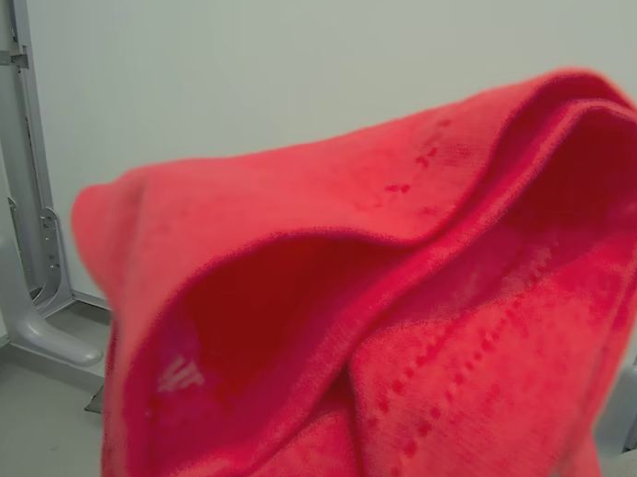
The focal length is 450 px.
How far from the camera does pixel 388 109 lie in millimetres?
586

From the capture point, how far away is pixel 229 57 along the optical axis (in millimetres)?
649

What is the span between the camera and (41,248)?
3.020 feet

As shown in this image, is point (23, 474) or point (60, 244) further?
point (60, 244)

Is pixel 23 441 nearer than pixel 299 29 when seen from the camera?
No

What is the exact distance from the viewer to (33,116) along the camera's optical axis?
2.698ft

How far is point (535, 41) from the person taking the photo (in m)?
0.487

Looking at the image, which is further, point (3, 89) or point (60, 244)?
point (60, 244)

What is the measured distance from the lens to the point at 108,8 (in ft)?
2.267

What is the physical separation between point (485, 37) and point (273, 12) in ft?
0.901

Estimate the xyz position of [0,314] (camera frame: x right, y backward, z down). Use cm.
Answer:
(-51.7, -81.6, 12.6)

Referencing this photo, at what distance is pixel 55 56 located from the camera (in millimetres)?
765

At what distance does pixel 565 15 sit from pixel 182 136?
1.834 feet

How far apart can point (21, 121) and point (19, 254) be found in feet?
0.722

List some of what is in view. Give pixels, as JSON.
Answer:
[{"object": "garment", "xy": [379, 319]}]

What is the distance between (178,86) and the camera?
2.296 feet

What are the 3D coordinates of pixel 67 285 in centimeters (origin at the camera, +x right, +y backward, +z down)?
(-48.8, -96.9, 9.2)

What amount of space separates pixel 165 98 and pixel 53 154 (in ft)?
0.886
